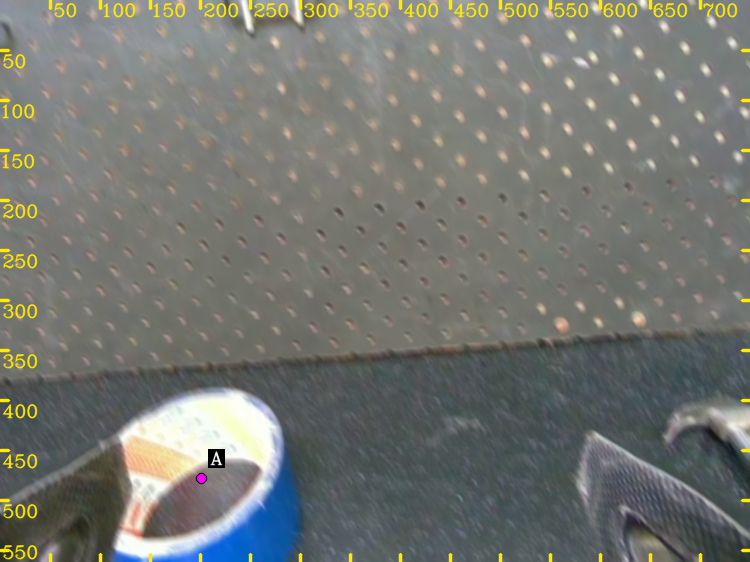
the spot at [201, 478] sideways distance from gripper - left by 8.6 cm
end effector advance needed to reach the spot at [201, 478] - 12.2 cm
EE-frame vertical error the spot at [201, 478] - down by 15.3 cm
